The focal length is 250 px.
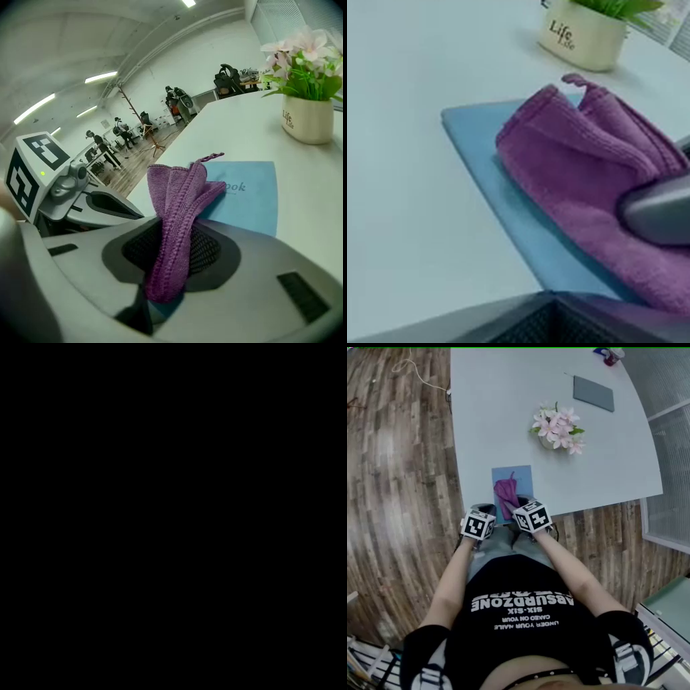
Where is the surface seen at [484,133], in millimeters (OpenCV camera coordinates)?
(-23, -26, 173)

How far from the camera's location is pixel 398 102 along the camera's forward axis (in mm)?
188

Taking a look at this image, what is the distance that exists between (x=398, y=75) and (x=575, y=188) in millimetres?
191

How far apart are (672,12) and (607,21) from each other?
0.09 metres

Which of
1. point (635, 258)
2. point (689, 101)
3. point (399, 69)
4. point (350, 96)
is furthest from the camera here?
point (689, 101)

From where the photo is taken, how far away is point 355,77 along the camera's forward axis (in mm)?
199

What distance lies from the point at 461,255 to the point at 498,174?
0.05 meters

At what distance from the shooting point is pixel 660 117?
284 millimetres

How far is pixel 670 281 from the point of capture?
98 mm

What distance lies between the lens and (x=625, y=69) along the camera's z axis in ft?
1.27

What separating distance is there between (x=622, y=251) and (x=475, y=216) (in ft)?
0.26

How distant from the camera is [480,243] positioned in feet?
0.41

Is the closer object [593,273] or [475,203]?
[593,273]

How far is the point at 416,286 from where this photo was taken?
0.10 m

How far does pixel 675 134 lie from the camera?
26.4cm

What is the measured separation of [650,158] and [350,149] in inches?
6.80

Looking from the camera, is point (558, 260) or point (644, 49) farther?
point (644, 49)

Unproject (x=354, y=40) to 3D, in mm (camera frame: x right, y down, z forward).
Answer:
(-190, -145, 247)

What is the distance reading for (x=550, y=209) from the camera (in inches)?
5.20

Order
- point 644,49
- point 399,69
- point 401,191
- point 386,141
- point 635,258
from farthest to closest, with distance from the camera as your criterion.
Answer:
point 644,49, point 399,69, point 386,141, point 401,191, point 635,258

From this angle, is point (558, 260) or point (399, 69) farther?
point (399, 69)

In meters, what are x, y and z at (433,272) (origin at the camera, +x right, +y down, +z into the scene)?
(-0.040, 0.046, 0.112)

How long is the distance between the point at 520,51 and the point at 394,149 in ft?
0.77
